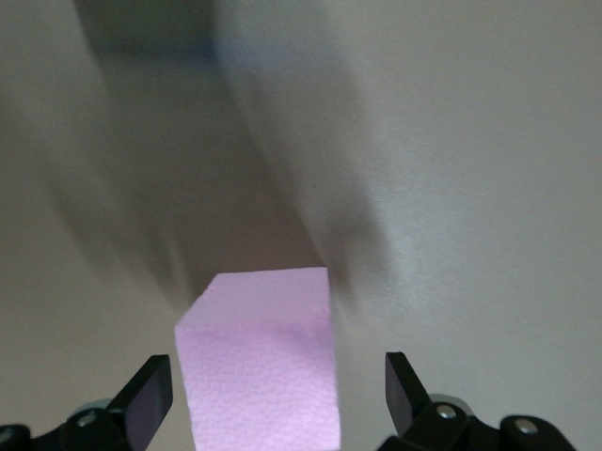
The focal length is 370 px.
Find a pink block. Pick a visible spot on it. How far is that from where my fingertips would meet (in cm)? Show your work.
Where the fingertips would meet: pixel (279, 359), depth ≈ 16.4 cm
Pink block: pixel (254, 338), depth ≈ 13.4 cm
Forward = object depth - fingertip depth = 13.4 - 16.4 = -3.0 cm
Right of the fingertips ≈ -0.7 cm
Down from the fingertips ≈ -1.8 cm
Total distance = sqrt(forward^2 + right^2 + down^2) = sqrt((-3.0)^2 + (-0.7)^2 + (-1.8)^2) = 3.6 cm
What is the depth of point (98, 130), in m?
0.182
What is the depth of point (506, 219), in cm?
18.7
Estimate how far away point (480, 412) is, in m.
0.212
